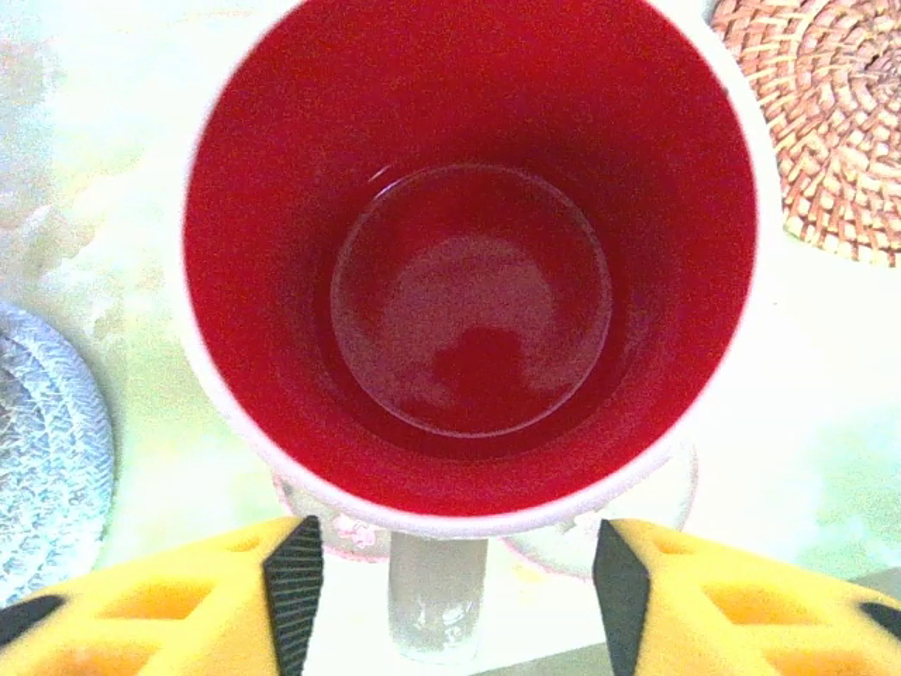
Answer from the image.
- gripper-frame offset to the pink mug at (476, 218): right 0.4 centimetres, up 2.7 centimetres, forward 7.9 centimetres
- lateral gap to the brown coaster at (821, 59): right 10.1 centimetres
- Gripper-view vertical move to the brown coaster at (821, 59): up
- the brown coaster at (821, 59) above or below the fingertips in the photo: above
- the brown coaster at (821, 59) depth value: 15.4 centimetres
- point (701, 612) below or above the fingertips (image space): below
